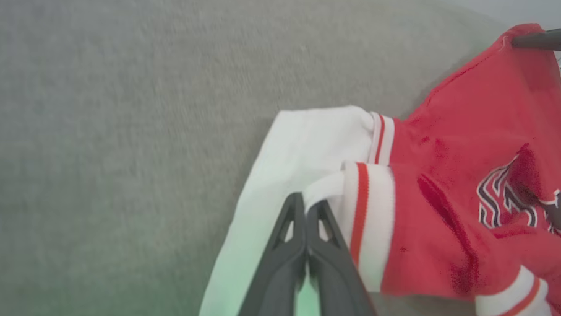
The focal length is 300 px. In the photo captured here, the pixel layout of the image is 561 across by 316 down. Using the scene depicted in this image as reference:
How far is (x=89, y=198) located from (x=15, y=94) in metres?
0.05

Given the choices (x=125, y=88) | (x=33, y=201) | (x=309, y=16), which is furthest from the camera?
(x=309, y=16)

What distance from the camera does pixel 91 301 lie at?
101mm

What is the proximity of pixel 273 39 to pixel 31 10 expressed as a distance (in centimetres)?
12.2

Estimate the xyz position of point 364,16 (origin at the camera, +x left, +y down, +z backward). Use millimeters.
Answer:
(-73, -123, -263)

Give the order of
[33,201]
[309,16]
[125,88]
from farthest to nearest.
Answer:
[309,16] → [125,88] → [33,201]

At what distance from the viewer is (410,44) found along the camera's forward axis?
265 millimetres

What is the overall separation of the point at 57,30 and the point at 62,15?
11 mm

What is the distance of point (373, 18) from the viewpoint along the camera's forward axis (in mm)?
266

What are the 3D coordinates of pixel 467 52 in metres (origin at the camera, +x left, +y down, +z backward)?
(-0.197, -0.111, -0.304)

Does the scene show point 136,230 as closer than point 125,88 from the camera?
Yes

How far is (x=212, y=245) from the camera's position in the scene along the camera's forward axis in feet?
0.40

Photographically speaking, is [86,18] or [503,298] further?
[86,18]

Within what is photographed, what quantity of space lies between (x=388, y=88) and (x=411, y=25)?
0.390 feet

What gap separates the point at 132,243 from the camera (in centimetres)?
11.3

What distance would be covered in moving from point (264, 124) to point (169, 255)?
77 millimetres

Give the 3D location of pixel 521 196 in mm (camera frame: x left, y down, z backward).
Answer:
(-164, 26, -188)

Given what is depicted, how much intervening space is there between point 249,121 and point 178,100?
34mm

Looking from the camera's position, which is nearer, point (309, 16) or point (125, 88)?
point (125, 88)

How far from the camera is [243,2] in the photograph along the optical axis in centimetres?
21.0

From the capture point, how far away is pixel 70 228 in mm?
110

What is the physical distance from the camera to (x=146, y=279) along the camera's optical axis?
10.9 cm

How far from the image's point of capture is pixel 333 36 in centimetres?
22.4
